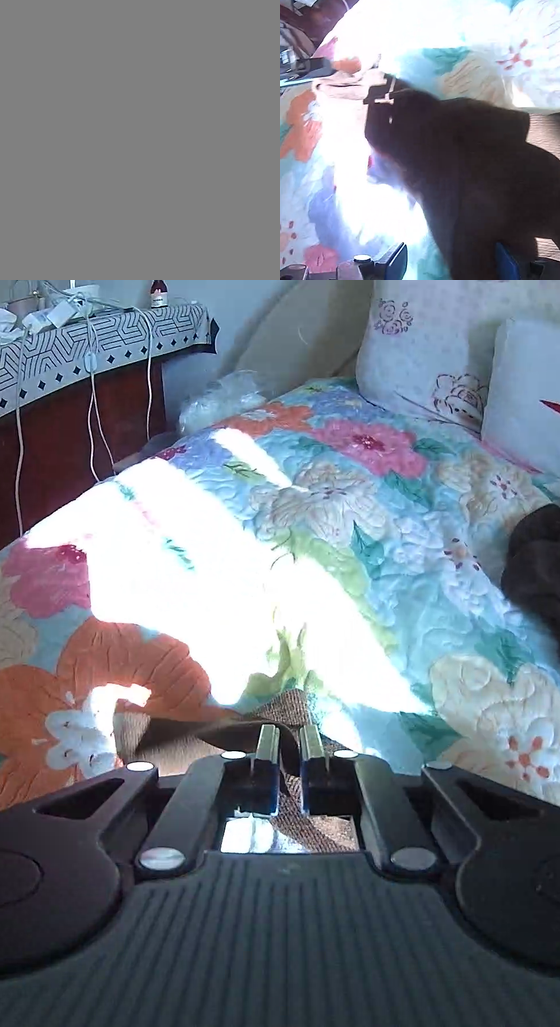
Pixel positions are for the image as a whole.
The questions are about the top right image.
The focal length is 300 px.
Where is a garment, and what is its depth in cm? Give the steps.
Position in the image: (480, 182)
Endpoints: (425, 217), (540, 148)
Span in the image = sqrt((540 - 425)^2 + (217 - 148)^2) = 134 px
Real span: about 8.3 cm
Distance from the camera = focal length * real span / span in the image = 300 * 8.3 / 134 = 18.6 cm
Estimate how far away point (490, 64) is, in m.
0.237
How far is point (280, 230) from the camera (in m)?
0.292
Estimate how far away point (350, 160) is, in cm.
26.9
